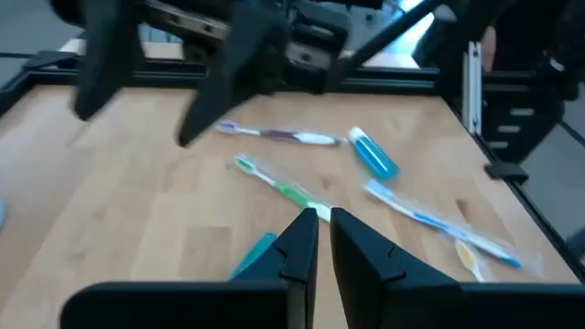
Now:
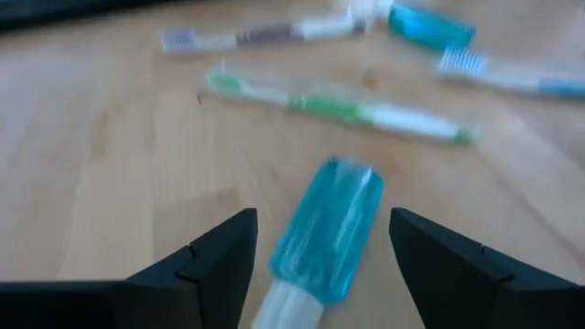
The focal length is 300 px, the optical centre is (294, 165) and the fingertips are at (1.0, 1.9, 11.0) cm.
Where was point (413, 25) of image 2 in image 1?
[365, 155]
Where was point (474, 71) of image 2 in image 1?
[384, 196]
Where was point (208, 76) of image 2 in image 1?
[236, 157]
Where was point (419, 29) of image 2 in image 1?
[366, 159]
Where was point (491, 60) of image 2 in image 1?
[396, 193]
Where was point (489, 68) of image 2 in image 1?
[392, 197]
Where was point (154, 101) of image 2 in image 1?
[202, 162]
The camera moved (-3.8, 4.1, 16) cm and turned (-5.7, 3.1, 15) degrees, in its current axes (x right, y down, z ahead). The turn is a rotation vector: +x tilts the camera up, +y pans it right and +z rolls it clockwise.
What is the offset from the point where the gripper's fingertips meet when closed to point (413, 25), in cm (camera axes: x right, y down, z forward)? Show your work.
In image 1: (365, 155)
Lens distortion: small
Without the rotation = (365, 155) rotated by (5.7, -3.1, -15) degrees = (340, 110)
Shift in y = 110 − 25 = 85 px
Pixels from centre = 110 − 165 = -55 px
Depth = (focal length × move down − pixels from centre × move ahead) ÷ shift = (300 × 4.1 − (-55) × 16) ÷ 85 = (1230 − (-880)) ÷ 85 = 2110 ÷ 85 = 24.8 cm
Right of the camera = (x − centre x) × depth ÷ focal length = (413 − 294) × 24.8 ÷ 300 = 9.8 cm
Down from the camera = (y − centre y) × depth ÷ focal length = (25 − 165) × 24.8 ÷ 300 = -11.6 cm
Offset = (right, down, depth) − fingertips = (9.8, -11.6, 24.8) − (1.0, 1.9, 11.0) = (8.8, -13.5, 13.8) cm
Would closing now pinch that exact spot? no
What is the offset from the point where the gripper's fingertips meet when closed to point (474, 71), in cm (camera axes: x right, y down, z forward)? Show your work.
In image 1: (384, 196)
Lens distortion: small
Without the rotation = (384, 196) rotated by (5.7, -3.1, -15) degrees = (368, 144)
Shift in x = 368 − 474 = -106 px
Pixels from centre = 368 − 294 = 74 px
Depth = (focal length × move right − pixels from centre × move ahead) ÷ shift = (300 × (-3.8) − 74 × 16) ÷ (-106) = (-1140 − 1184) ÷ (-106) = -2324 ÷ (-106) = 21.9 cm
Right of the camera ≈ 13.3 cm
Down from the camera ≈ -7.0 cm
Offset = (right, down, depth) − fingertips = (13.3, -7.0, 21.9) − (1.0, 1.9, 11.0) = (12.3, -8.9, 10.9) cm
Would closing now pinch that exact spot? no
